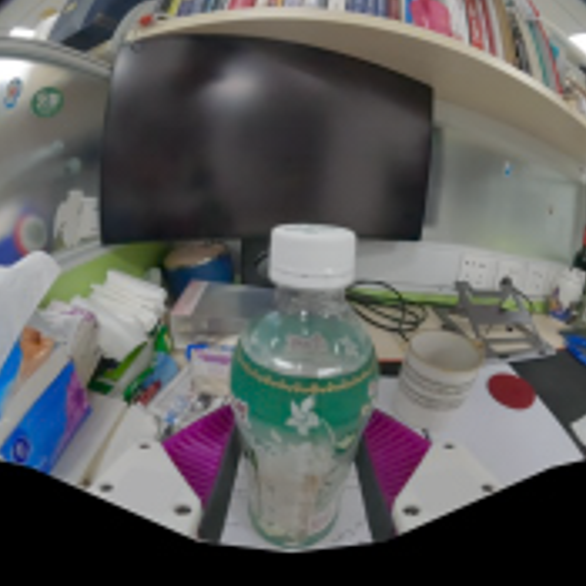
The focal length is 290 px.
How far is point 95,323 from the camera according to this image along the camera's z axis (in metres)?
0.241

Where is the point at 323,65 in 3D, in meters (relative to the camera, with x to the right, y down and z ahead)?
(0.047, -0.350, 0.347)

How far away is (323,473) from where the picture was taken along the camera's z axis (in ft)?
0.359

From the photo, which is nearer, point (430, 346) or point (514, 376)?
point (430, 346)

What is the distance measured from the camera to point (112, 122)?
29.2cm

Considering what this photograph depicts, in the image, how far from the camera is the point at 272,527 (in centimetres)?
13.6

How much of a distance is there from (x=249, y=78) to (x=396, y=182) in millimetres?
297

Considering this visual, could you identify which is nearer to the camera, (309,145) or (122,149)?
(122,149)

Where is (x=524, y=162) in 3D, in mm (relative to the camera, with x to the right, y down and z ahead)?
(587, -327, 501)

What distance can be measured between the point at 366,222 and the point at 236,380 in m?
0.421

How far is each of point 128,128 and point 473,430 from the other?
0.580 meters

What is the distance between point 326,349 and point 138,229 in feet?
1.215

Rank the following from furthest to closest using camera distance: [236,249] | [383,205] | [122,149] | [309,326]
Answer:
1. [236,249]
2. [383,205]
3. [122,149]
4. [309,326]

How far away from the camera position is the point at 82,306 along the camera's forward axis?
0.252 meters

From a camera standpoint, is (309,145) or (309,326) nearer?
(309,326)

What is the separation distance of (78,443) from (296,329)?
25.4 centimetres

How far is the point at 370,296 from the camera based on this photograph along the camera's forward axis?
0.593 meters

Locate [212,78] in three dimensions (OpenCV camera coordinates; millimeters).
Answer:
(-112, -298, 315)

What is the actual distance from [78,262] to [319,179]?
369mm

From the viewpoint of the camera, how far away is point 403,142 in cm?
43.4

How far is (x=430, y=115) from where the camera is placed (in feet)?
1.397

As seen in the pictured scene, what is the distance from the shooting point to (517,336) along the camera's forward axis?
0.475m

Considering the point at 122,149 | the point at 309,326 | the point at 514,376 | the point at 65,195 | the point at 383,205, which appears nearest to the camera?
the point at 309,326
